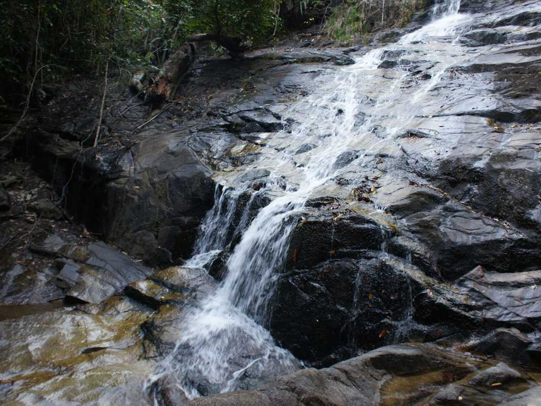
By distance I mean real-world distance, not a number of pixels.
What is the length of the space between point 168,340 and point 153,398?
0.88m

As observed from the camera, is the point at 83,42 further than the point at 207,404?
Yes

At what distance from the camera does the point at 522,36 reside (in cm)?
856

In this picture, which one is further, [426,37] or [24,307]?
[426,37]

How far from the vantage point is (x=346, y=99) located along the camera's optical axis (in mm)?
8484

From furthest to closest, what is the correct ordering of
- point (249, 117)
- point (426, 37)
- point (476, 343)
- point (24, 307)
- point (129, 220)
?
point (426, 37) > point (249, 117) > point (129, 220) > point (24, 307) > point (476, 343)

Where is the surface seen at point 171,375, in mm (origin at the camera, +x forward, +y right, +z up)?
(3923, -1117, -1947)

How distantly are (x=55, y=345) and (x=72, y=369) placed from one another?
0.60 metres

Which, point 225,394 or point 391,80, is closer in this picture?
point 225,394

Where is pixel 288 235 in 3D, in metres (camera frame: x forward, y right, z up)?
(4.71, 0.25, -0.44)

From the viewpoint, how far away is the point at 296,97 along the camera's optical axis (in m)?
9.26

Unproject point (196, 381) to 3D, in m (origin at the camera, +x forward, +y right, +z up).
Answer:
(3.88, -0.82, -1.99)

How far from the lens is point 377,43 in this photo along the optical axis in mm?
11952

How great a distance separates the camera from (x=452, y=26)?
442 inches

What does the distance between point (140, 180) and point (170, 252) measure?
1732 mm

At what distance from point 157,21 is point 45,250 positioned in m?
7.77

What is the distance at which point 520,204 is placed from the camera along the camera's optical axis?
4155 mm

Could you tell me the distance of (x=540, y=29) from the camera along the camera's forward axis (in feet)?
27.7

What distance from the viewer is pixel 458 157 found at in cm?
502

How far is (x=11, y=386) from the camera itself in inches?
142

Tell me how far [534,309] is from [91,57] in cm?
1066

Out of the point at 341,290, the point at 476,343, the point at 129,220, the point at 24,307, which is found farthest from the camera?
the point at 129,220

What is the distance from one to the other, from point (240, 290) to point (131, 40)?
29.4ft
